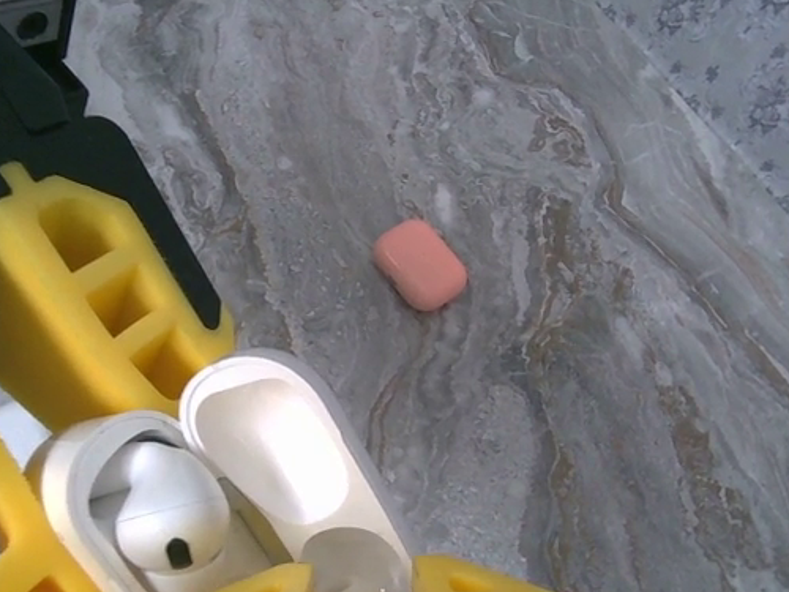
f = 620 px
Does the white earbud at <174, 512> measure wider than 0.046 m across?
no
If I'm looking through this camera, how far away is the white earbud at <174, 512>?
8 cm
